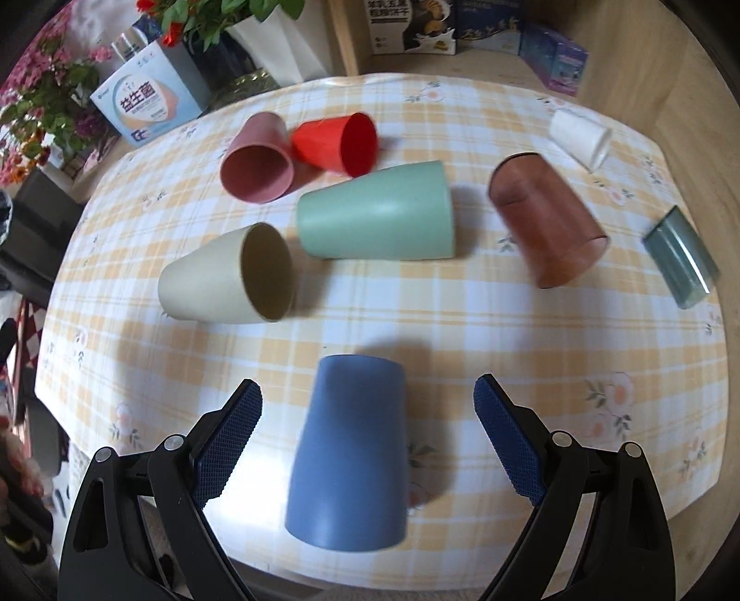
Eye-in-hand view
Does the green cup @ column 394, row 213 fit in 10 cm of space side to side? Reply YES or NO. YES
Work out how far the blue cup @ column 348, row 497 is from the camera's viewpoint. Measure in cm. 11.1 cm
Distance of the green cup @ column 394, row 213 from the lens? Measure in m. 0.171 m
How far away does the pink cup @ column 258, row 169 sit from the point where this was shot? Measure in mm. 264 mm
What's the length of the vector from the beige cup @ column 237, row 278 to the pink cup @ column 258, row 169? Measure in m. 0.169 m
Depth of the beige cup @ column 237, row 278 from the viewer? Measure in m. 0.160 m
